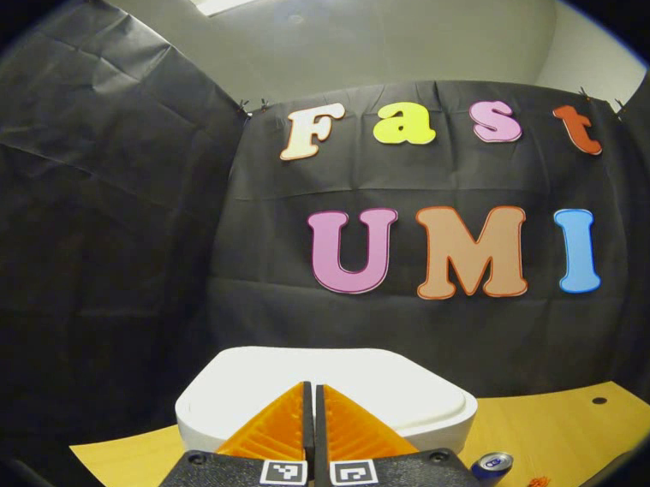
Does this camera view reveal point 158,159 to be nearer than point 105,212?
No

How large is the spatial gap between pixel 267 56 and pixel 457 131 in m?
1.663

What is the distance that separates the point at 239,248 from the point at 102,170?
0.579m

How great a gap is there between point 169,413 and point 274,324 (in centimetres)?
55.6

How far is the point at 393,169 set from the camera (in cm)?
81.8

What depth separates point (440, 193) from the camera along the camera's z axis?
2.438 ft

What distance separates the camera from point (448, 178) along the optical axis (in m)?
0.743

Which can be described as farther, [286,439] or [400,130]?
[400,130]

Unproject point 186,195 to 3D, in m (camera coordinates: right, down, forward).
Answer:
(-0.458, -0.187, 0.804)

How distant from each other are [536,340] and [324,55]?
2198mm

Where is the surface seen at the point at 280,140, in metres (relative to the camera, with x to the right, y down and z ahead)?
(-0.175, -0.471, 1.006)

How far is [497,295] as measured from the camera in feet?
2.076

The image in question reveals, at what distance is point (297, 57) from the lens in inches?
61.53

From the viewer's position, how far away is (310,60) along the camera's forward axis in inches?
62.16

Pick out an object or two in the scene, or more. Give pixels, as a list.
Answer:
- white bin lid (401, 393)

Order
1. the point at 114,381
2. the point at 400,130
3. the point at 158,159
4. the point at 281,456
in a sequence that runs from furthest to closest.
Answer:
the point at 400,130 > the point at 158,159 > the point at 114,381 > the point at 281,456

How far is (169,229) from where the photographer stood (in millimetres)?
741

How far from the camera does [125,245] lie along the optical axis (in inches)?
22.87
